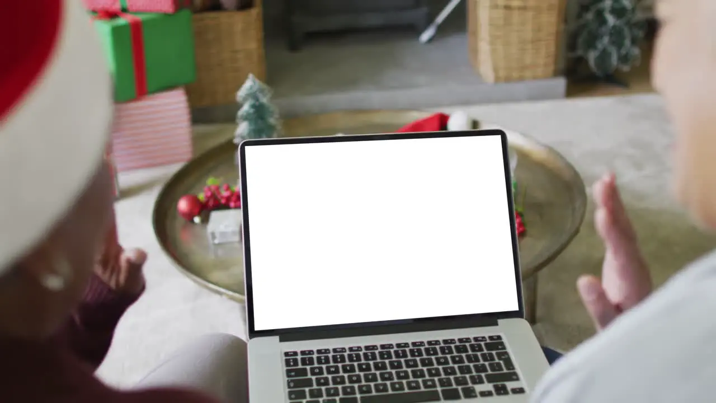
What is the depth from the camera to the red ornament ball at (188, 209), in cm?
162.2
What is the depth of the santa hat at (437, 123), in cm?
173.7
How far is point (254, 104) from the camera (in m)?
1.846
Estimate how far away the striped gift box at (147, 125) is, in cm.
255.9
